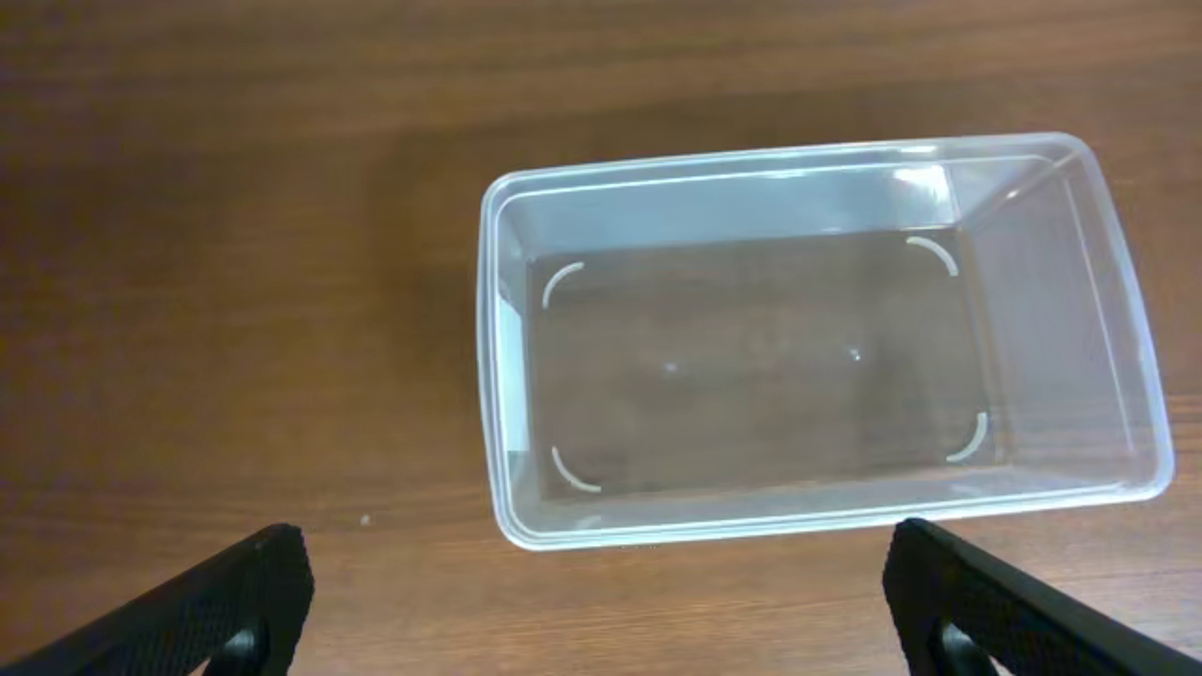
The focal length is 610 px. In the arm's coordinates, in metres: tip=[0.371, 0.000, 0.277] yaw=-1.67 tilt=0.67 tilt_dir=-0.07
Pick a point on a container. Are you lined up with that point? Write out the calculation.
Container: pixel (816, 338)
Where the gripper would land if it went straight down: (609, 495)
Offset right in the picture ≈ 0.132 m
Offset up in the picture ≈ 0.100 m
Picture right, in the arm's axes = (cos(yaw), sin(yaw)) = (cos(-1.67), sin(-1.67)) = (-0.099, -0.995)
Picture up, in the arm's axes = (-sin(yaw), cos(yaw)) = (0.995, -0.099)
Move = offset right · picture right + offset up · picture up = 0.132 · (-0.099, -0.995) + 0.100 · (0.995, -0.099) = (0.086, -0.141) m
New position = tip + move = (0.371, 0.000) + (0.086, -0.141) = (0.457, -0.141) m
Distance to move = √(0.086² + (-0.141)²) = 0.165 m
Lined up (within 0.02 m)? 0.165 ≥ 0.02, so no
